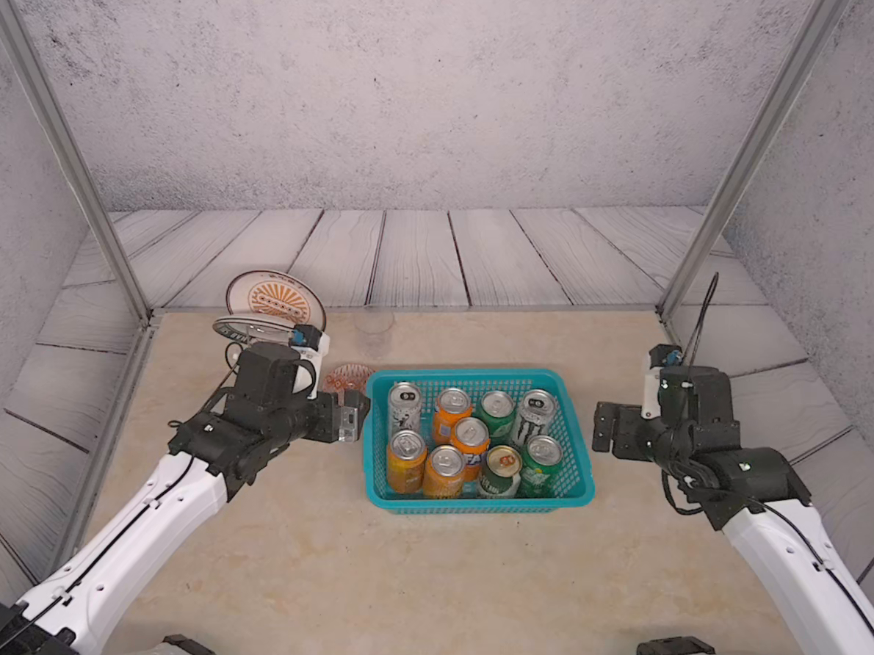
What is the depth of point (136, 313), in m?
1.245
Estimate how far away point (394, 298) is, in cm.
125.7
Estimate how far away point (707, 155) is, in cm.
99.5
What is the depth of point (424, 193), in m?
1.050
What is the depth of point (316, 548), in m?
0.894
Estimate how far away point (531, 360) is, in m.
1.144
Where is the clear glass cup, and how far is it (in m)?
(377, 324), 1.126 m
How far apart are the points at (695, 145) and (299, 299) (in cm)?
76.0
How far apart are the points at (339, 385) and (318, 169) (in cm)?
40.4
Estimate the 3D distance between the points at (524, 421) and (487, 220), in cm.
41.7
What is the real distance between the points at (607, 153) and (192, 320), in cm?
91.6
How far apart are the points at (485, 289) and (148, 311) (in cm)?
76.4
